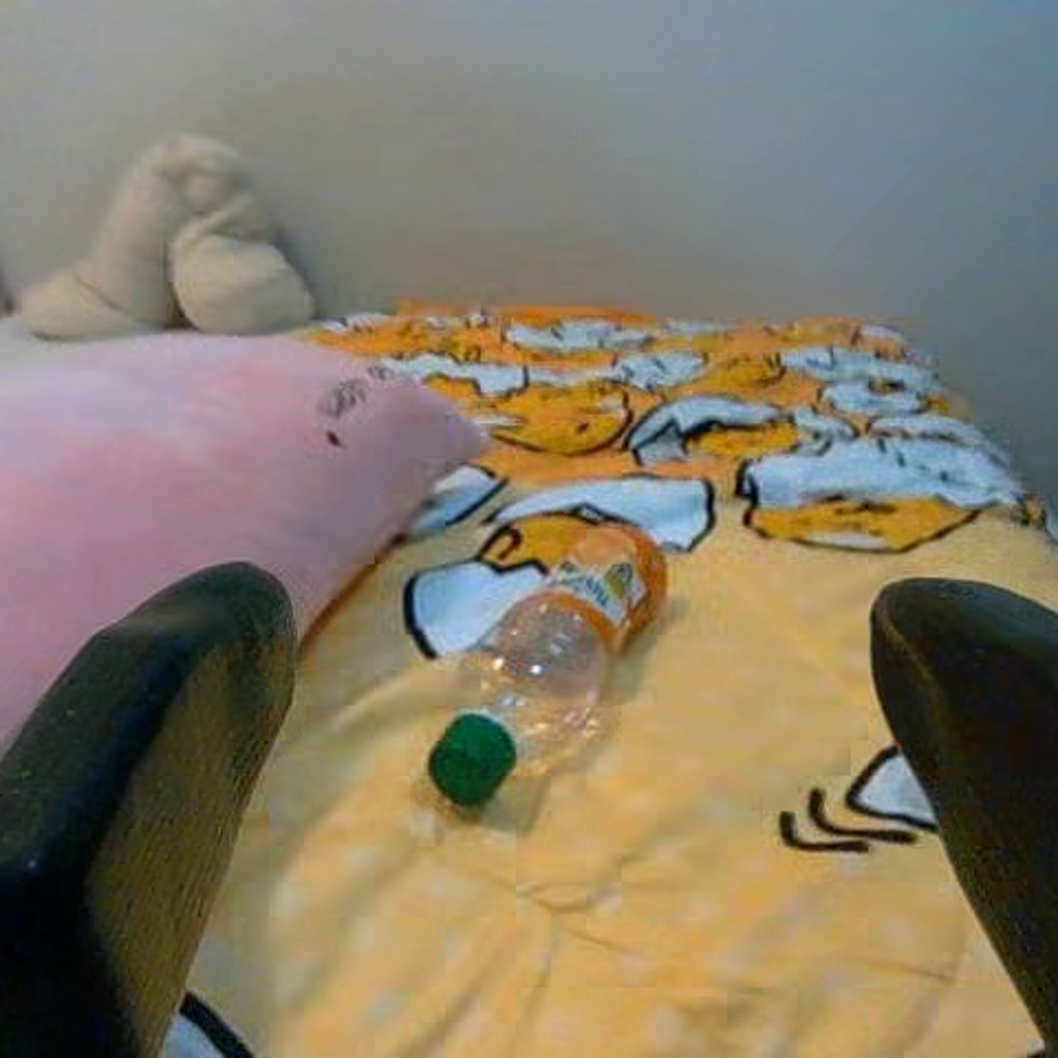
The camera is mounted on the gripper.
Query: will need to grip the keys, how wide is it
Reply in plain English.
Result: No keys in view, so I can't say.
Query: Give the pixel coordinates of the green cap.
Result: x=468, y=761
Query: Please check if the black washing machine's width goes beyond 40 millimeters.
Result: I can't answer that: there isn't a black washing machine in the photo.
